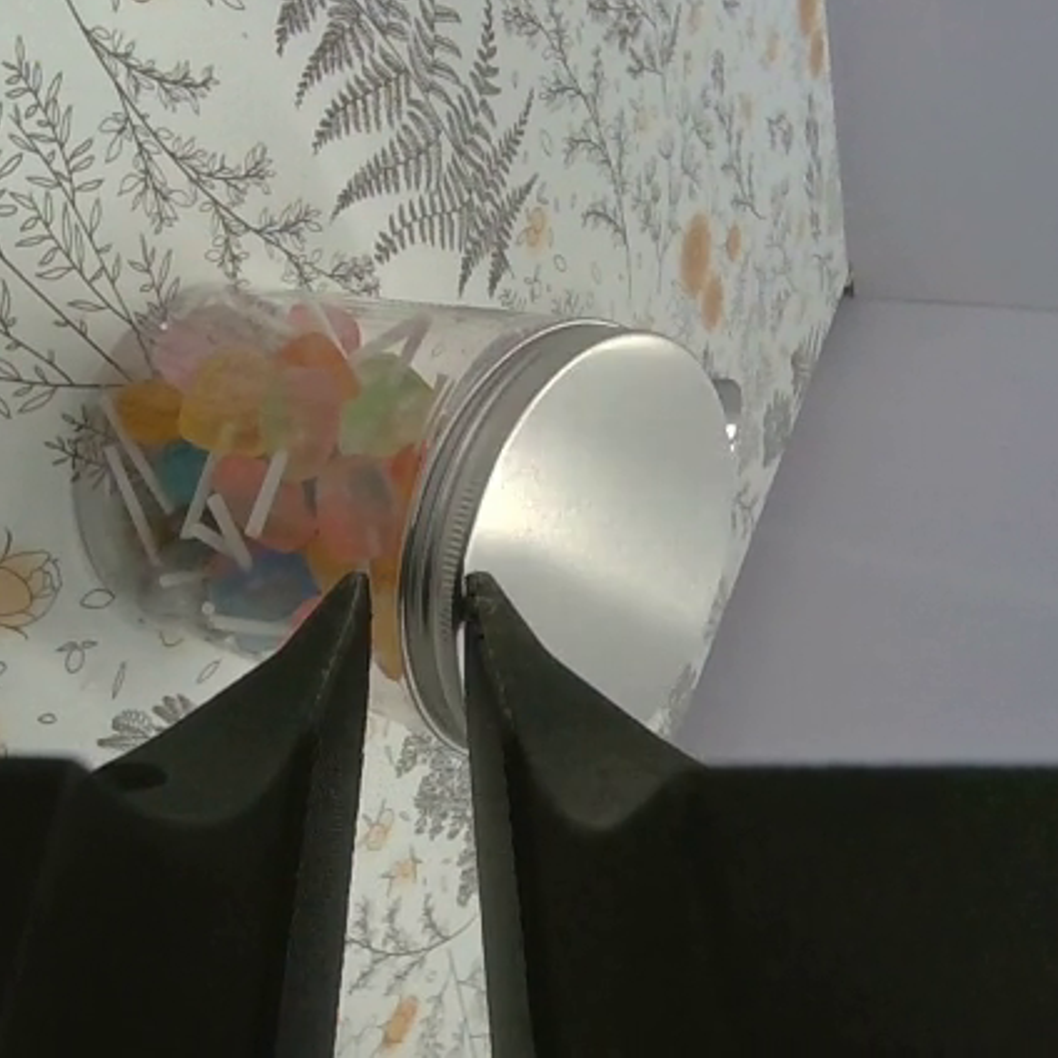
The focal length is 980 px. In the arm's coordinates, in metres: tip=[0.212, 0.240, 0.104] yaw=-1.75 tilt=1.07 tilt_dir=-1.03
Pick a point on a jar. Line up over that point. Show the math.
Jar: pixel (308, 440)
Spot straight below the gripper: (400, 592)
Error right in the image ≈ 0.016 m (as if seen from straight overhead; perspective puts the point's pixel left of the landing spot)
Error up in the image ≈ 0.017 m
Image right, in the arm's axes = (cos(yaw), sin(yaw)) = (cos(-1.75), sin(-1.75)) = (-0.178, -0.984)
Image up, in the arm's axes = (-sin(yaw), cos(yaw)) = (0.984, -0.178)
Move = error right · image right + error up · image up = 0.016 · (-0.178, -0.984) + 0.017 · (0.984, -0.178) = (0.014, -0.019) m
New position = tip + move = (0.212, 0.240) + (0.014, -0.019) = (0.226, 0.221) m
Distance to move = √(0.014² + (-0.019)²) = 0.024 m
Already lined up (within 0.02 m)? 0.024 ≥ 0.02, so no
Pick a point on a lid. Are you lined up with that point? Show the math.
Lid: pixel (580, 465)
Spot straight below the gripper: (400, 592)
Error right in the image ≈ 0.033 m
Error up in the image ≈ 0.016 m
Image right, in the arm's axes = (cos(yaw), sin(yaw)) = (cos(-1.75), sin(-1.75)) = (-0.178, -0.984)
Image up, in the arm's axes = (-sin(yaw), cos(yaw)) = (0.984, -0.178)
Move = error right · image right + error up · image up = 0.033 · (-0.178, -0.984) + 0.016 · (0.984, -0.178) = (0.010, -0.035) m
New position = tip + move = (0.212, 0.240) + (0.010, -0.035) = (0.222, 0.205) m
Distance to move = √(0.010² + (-0.035)²) = 0.036 m
Lined up (within 0.02 m)? 0.036 ≥ 0.02, so no
